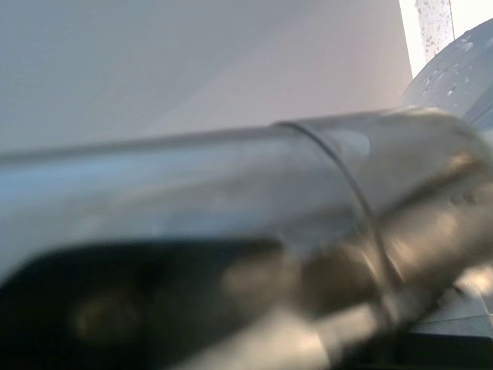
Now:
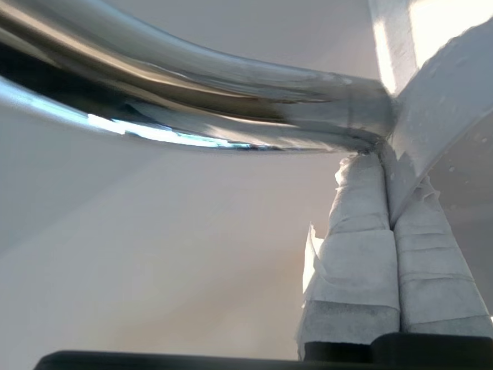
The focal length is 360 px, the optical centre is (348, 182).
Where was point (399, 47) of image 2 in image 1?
out of view
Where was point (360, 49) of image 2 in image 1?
out of view
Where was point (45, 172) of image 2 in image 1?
out of view
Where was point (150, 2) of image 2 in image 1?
out of view
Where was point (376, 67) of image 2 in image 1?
out of view
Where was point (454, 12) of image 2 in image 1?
out of view
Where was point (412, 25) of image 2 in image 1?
out of view
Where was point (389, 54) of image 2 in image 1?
out of view
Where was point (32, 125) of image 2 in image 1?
out of view
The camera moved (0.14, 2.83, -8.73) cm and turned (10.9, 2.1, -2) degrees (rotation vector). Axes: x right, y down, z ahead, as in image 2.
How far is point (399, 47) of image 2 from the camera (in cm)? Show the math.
Same point in image 1: out of view, so can't triangulate
Depth ~ 44.9 cm
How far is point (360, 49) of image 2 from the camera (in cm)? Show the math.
Same point in image 1: out of view, so can't triangulate
Depth ~ 43.9 cm
